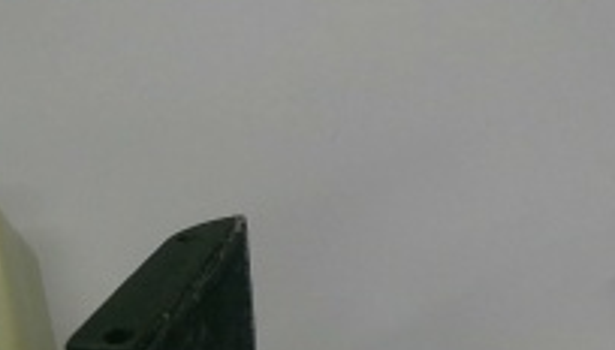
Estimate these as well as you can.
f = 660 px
Compute the depth of the spot at (x=574, y=254) in camera coordinates.
22.2 cm.
The spot at (x=242, y=19) is how far from the camera?
33.1 cm.
Please identify which of the spot at (x=43, y=212) and the spot at (x=110, y=55) is nearest the camera.
The spot at (x=43, y=212).
I'd like the distance from the camera to the spot at (x=176, y=209).
25.1 cm.
Is the spot at (x=88, y=61) more than 50 cm from where the picture was taken? Write 1 for yes and 0 for no.
0
Let me know the depth of the spot at (x=447, y=28).
31.8 cm.
